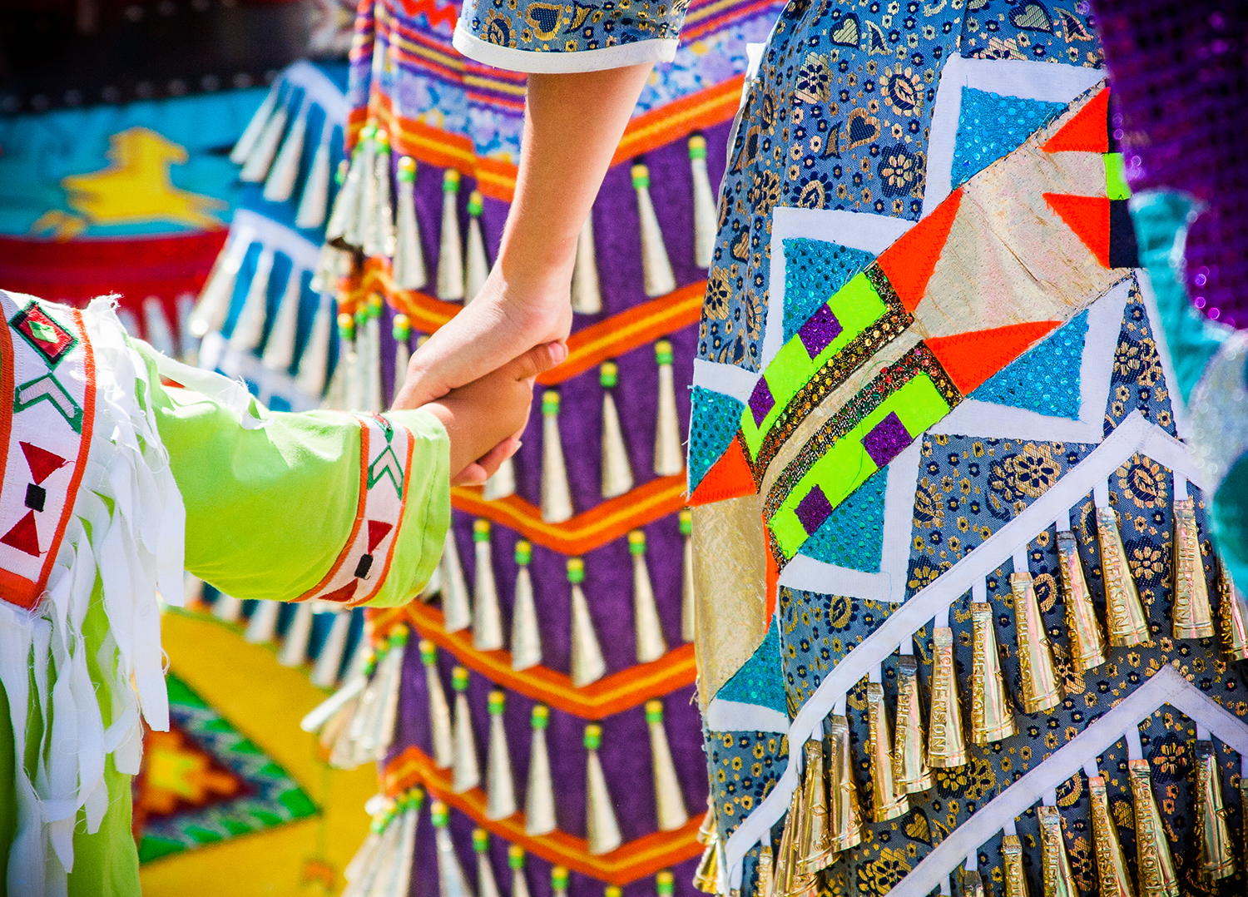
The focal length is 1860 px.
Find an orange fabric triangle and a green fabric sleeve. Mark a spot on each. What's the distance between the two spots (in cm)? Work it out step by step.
Orange fabric triangle: pixel (985, 351), depth ≈ 129.8 cm
Green fabric sleeve: pixel (289, 490), depth ≈ 157.1 cm
Difference across the image ≈ 54.5 cm
Depth difference = 157.1 - 129.8 = 27.3 cm
Distance = √(difference across the image² + depth difference²) = √(54.5² + 27.3²) = 61.0 cm
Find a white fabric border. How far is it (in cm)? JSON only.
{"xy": [950, 590], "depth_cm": 131.0}
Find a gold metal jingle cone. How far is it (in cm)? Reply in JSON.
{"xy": [908, 732], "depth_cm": 131.3}
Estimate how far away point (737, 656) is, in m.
1.54
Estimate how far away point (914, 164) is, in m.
1.32
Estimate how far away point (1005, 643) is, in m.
1.30
